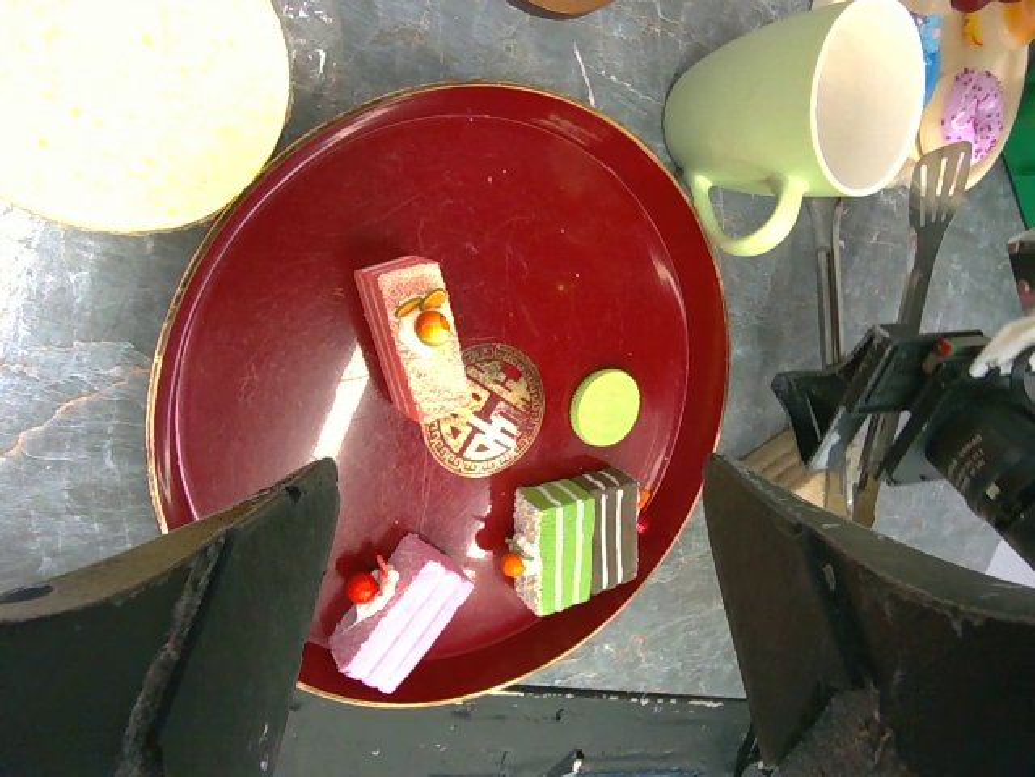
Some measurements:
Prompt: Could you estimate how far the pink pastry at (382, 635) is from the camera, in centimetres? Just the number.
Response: 29.1

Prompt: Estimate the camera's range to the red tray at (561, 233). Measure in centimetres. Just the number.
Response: 32.4

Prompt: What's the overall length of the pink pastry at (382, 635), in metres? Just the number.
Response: 0.068

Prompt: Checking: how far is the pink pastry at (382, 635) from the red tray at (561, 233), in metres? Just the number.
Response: 0.213

